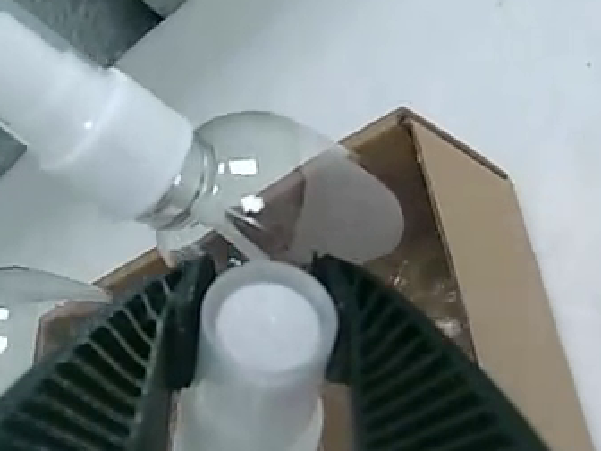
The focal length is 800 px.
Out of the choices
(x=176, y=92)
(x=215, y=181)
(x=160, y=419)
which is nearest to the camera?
(x=160, y=419)

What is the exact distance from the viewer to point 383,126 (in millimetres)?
184

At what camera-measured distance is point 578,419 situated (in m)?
0.191

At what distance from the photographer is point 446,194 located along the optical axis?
179 mm

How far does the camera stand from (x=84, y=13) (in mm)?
403

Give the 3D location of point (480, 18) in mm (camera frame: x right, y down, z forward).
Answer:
(57, -65, 252)

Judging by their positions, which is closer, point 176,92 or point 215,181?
point 215,181

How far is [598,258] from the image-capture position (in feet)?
0.668

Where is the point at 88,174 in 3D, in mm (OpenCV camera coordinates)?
(-36, -9, 137)

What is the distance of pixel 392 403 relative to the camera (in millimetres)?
101

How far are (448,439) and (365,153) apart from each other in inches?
4.03

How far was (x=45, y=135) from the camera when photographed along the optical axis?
0.133 meters

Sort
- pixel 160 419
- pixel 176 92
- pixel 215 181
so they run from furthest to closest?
pixel 176 92
pixel 215 181
pixel 160 419

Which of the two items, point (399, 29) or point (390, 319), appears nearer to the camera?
point (390, 319)

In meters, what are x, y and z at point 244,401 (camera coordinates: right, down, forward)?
(-0.009, 0.027, 0.125)

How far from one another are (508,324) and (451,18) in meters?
0.120

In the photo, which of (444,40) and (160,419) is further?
(444,40)

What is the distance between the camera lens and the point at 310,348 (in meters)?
0.121

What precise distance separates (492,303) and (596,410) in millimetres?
43

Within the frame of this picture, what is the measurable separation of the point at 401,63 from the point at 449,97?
2.6 centimetres

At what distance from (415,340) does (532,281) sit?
0.329 feet

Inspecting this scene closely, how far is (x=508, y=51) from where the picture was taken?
0.789 ft
